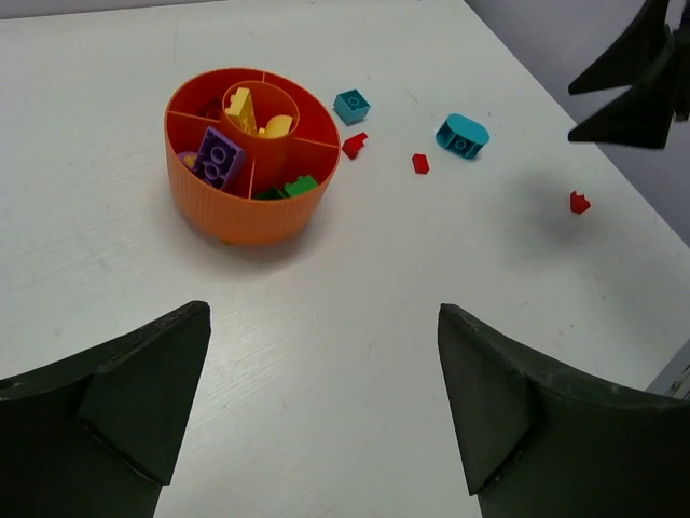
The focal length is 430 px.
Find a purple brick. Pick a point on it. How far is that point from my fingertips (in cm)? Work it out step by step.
Where the fingertips would meet: at (321, 310), depth ≈ 14.9 cm
Purple brick: at (219, 162), depth ≈ 33.2 cm
Forward = object depth - fingertip depth = 33.2 - 14.9 = 18.3 cm
Right of the fingertips ≈ -8.7 cm
Down from the fingertips ≈ -9.6 cm
Distance = √(forward² + right² + down²) = √(18.3² + (-8.7)² + (-9.6)²) = 22.4 cm
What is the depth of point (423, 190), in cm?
52.0
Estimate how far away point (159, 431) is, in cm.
10.9
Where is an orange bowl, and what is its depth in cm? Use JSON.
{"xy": [240, 220], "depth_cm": 34.9}
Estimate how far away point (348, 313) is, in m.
0.416
